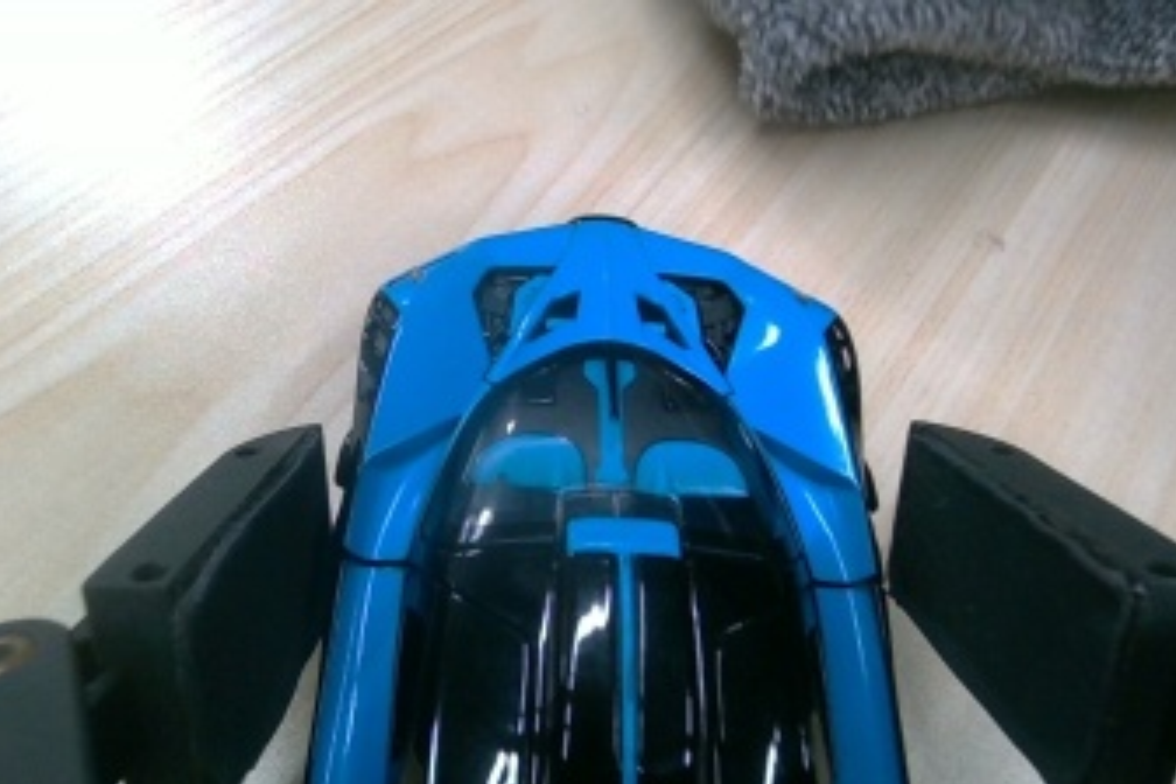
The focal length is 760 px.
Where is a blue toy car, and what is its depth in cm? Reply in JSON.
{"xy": [607, 652], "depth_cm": 7.0}
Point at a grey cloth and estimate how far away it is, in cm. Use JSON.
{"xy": [845, 61], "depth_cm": 15.0}
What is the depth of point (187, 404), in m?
0.123
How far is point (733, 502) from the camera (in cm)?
8.1
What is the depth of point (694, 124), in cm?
16.1
